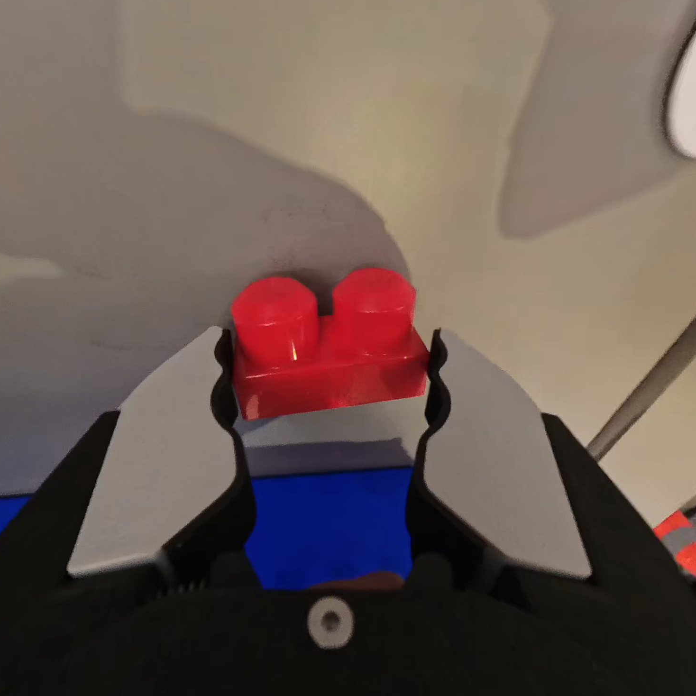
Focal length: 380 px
Need to know the nearer one: point (597, 558) or point (477, 84).
=> Point (597, 558)
Depth of the red two-stud block at (328, 361) from the viewer?
=> 121 mm
How much more remote from the camera is point (106, 388) than point (655, 74)?
=> 30 mm
I want to know how far point (441, 91) is from the camera.
=> 116 mm
From this vantage point, how far off is point (41, 243)?
=> 117 mm
I want to know how far the red two-stud block at (328, 361) is from point (655, 74).
=> 136 mm
